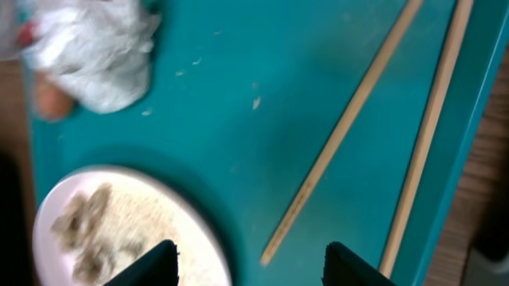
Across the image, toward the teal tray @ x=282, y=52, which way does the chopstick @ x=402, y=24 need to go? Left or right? left
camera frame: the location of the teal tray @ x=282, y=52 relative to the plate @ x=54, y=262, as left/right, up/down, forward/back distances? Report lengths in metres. right: 0.202, up: 0.164, back: 0.085
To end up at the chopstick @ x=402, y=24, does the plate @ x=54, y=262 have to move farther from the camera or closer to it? closer
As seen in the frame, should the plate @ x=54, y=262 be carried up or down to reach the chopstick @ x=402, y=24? up
